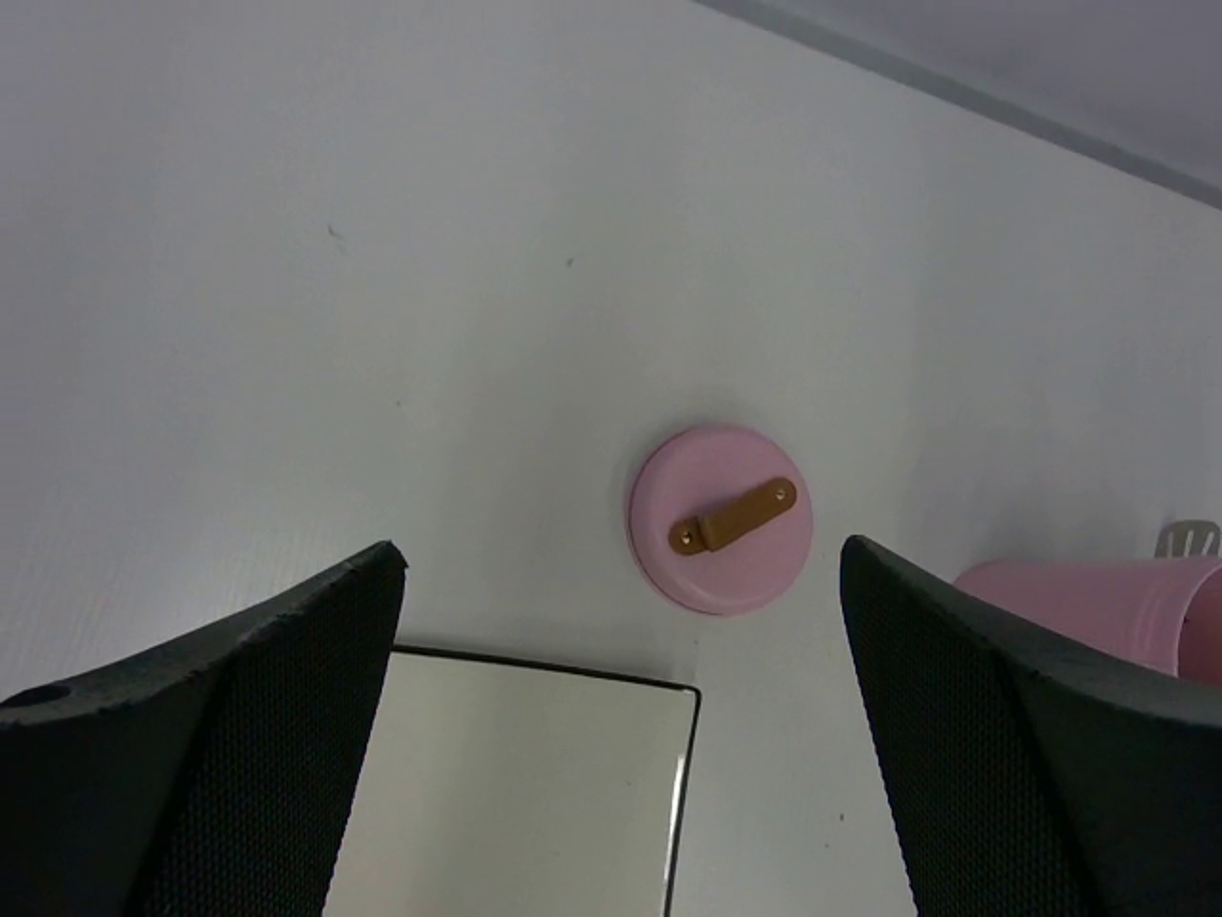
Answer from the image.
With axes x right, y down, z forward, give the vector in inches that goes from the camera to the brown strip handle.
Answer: (2.0, 1.4, 15.7)
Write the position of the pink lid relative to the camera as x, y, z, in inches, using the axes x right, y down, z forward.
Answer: (1.7, 0.2, 16.3)
